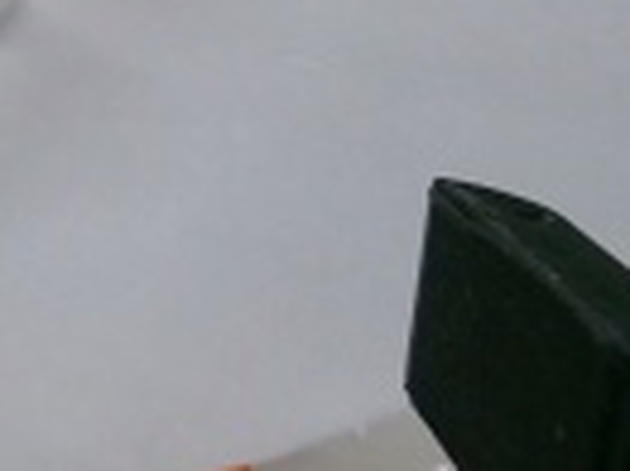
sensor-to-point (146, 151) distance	26.3 cm
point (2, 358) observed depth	21.3 cm
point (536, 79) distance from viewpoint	29.3 cm
